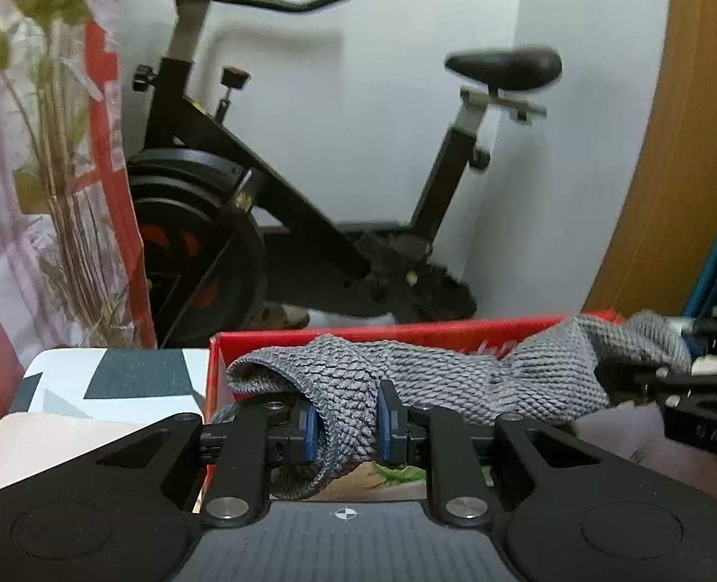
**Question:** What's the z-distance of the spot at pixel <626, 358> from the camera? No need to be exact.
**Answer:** About 7in from the camera.

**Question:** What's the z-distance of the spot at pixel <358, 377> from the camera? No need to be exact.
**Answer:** About 5in from the camera.

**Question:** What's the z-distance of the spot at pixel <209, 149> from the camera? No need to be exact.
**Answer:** About 28in from the camera.

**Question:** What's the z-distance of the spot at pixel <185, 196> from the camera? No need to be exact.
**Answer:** About 28in from the camera.

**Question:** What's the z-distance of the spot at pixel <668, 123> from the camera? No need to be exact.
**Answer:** About 19in from the camera.

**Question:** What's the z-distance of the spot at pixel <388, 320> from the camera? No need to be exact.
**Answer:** About 41in from the camera.

